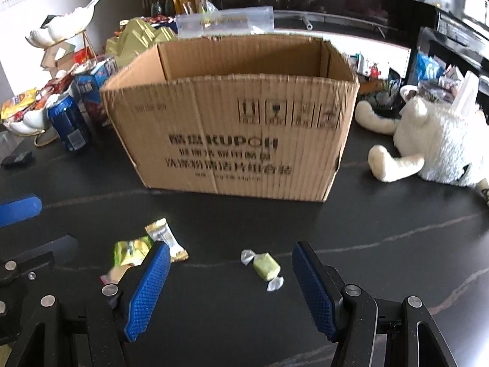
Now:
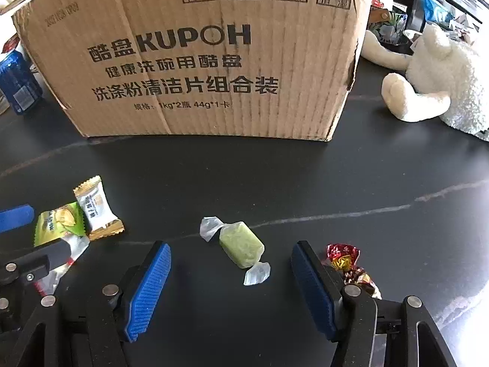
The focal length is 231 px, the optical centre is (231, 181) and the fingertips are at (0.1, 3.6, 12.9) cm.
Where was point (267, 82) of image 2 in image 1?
[285, 169]
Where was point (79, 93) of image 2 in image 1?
[152, 158]
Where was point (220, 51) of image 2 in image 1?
[259, 151]
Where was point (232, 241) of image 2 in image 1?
[260, 264]
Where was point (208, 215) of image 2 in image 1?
[245, 248]
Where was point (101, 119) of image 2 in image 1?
[165, 178]
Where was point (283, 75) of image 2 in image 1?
[295, 165]
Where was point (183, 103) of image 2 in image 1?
[230, 176]
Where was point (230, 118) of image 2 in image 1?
[260, 187]
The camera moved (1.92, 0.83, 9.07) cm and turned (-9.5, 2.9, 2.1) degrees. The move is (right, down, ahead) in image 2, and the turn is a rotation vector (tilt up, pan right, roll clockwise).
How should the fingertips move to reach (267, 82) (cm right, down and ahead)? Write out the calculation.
Same point in image 1: (285, 169)
Lens distortion: too large to triangulate
Depth: about 12.8 cm
Right of the camera: about 2.2 cm
Down from the camera: about -5.9 cm
From the fingertips = (right, down, depth) - fingertips = (2.2, -5.9, 12.8) - (0.1, 3.6, 12.9) = (2.1, -9.5, -0.1) cm
Would the fingertips close on that exact spot? no
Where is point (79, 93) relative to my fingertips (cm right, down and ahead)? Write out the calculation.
Same point in image 1: (152, 158)
Lens distortion: too large to triangulate
Depth: about 14.4 cm
Right of the camera: about -12.0 cm
Down from the camera: about -7.0 cm
From the fingertips = (right, down, depth) - fingertips = (-12.0, -7.0, 14.4) - (0.1, 3.6, 12.9) = (-12.1, -10.6, 1.5) cm
Would the fingertips close on that exact spot? no
